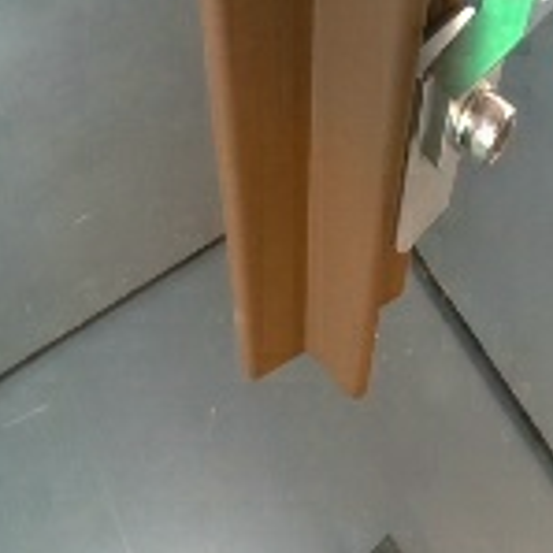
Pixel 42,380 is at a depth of 16.0 inches.
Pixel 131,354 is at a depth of 16.2 inches.
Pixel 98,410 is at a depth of 15.6 inches.
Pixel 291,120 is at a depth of 4.5 inches.
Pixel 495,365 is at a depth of 15.3 inches.
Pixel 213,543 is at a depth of 14.2 inches.
